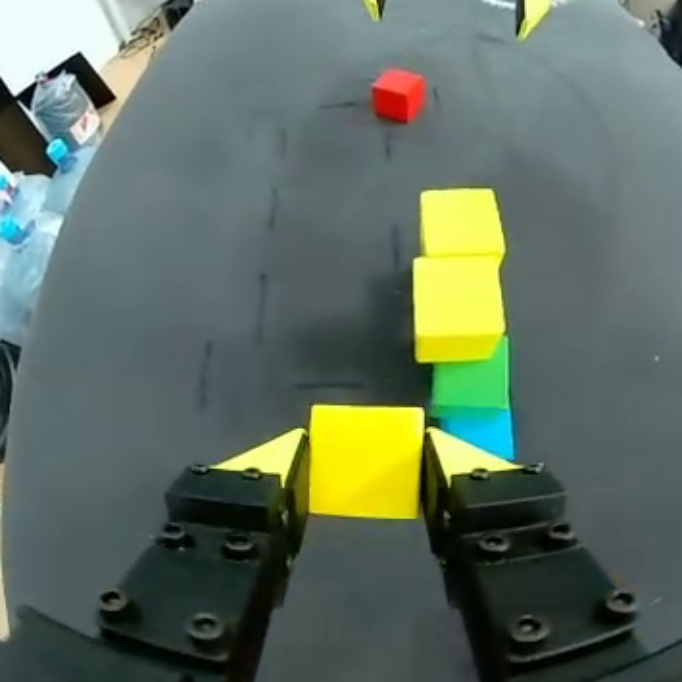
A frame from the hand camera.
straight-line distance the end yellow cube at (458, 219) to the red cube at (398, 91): 180 mm
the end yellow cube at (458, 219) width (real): 31 mm
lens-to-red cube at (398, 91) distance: 283 mm
